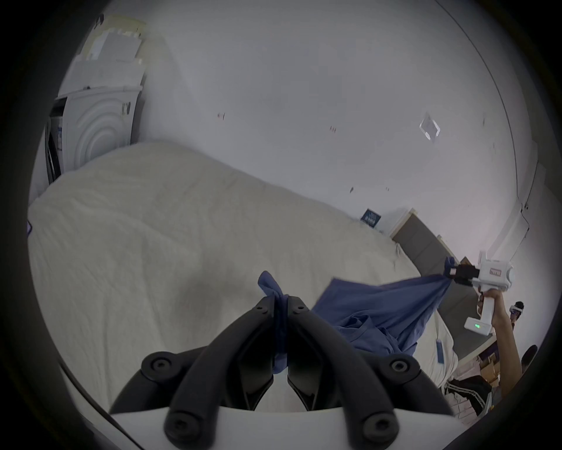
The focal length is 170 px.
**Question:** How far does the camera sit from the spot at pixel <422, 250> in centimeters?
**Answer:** Maybe 90.2 centimetres.

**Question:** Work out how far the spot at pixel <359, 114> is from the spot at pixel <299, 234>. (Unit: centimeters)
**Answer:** Best guess: 83.3 centimetres.

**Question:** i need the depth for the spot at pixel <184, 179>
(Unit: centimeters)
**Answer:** The camera is 59.9 centimetres from the spot at pixel <184, 179>.

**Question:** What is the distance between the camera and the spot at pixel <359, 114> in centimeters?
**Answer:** The camera is 79.9 centimetres from the spot at pixel <359, 114>.

